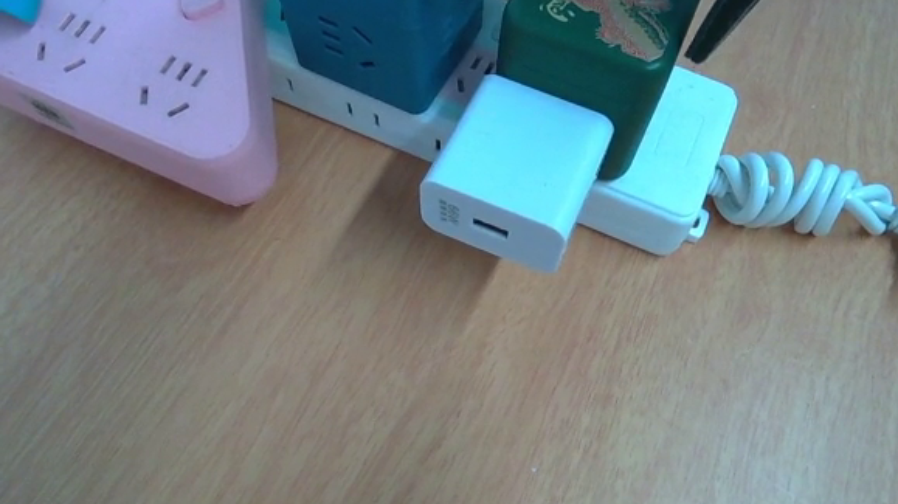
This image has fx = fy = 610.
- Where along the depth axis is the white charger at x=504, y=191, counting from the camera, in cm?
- around 18.8 centimeters
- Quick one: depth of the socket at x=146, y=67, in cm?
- around 20.9 centimeters
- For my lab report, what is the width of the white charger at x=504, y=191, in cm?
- around 4.8 centimeters
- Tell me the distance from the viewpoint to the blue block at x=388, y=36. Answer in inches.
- around 8.3 inches
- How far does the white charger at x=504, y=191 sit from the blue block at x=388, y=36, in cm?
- around 7.5 centimeters
